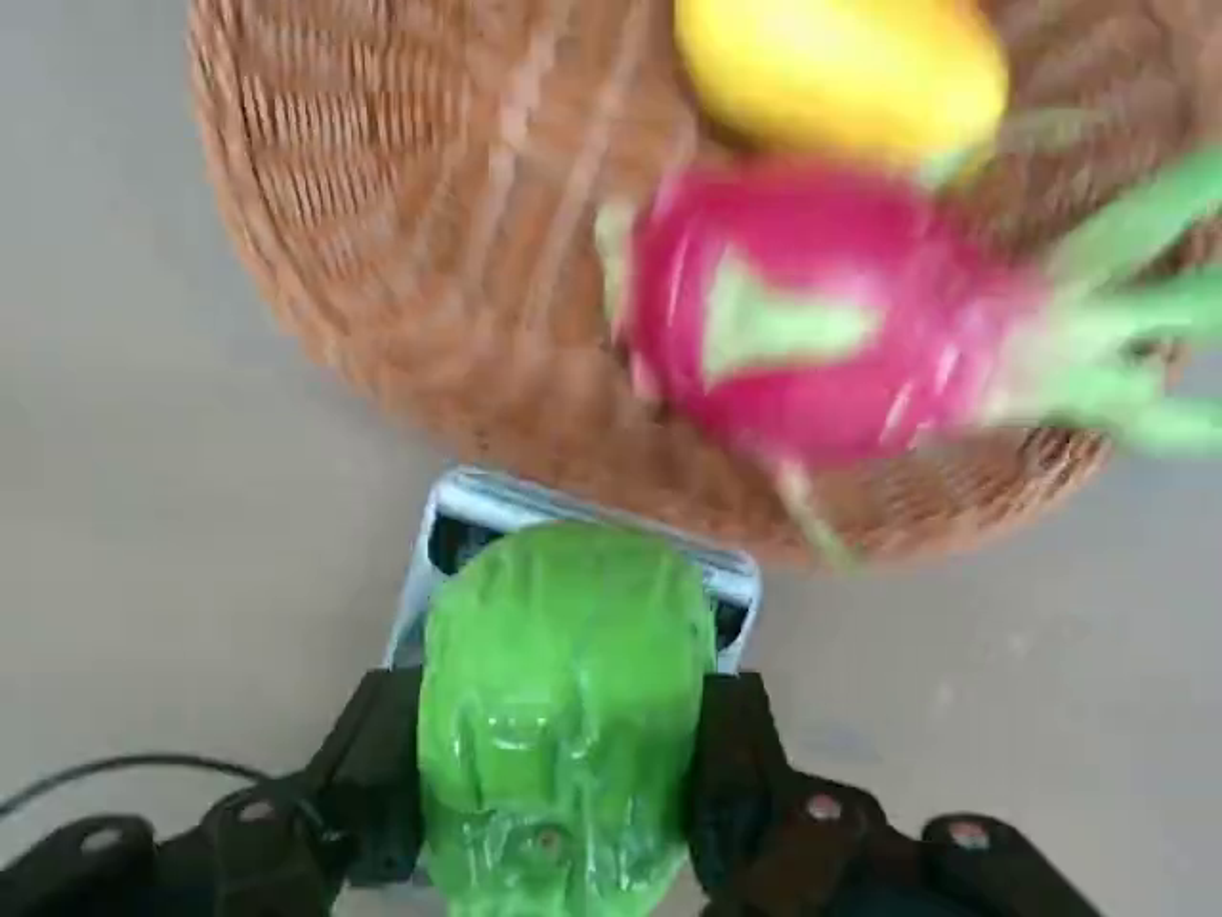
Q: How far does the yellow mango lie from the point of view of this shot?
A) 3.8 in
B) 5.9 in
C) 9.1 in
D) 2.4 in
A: C
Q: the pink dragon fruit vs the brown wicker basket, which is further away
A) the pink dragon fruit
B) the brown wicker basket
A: B
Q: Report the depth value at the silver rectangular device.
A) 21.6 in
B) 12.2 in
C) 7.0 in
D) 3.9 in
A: B
